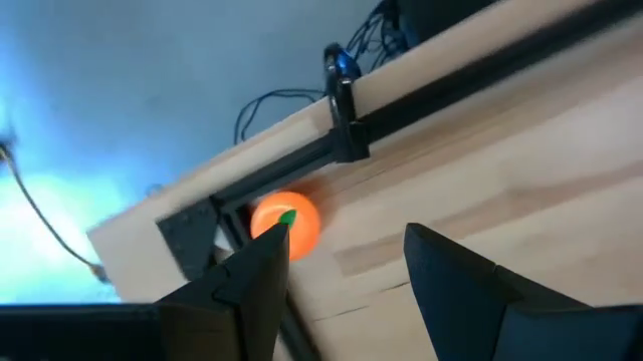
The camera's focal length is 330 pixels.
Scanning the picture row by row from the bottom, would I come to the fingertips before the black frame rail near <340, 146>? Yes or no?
Yes.
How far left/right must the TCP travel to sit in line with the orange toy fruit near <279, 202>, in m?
0.042 m left, approximately.
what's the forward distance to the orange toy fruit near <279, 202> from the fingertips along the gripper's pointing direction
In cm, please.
11.4 cm along the approach axis.
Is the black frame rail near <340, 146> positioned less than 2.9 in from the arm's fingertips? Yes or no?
no
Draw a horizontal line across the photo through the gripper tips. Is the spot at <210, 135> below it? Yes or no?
No.
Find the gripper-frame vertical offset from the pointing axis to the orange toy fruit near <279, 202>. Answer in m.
Shift 0.035 m down.
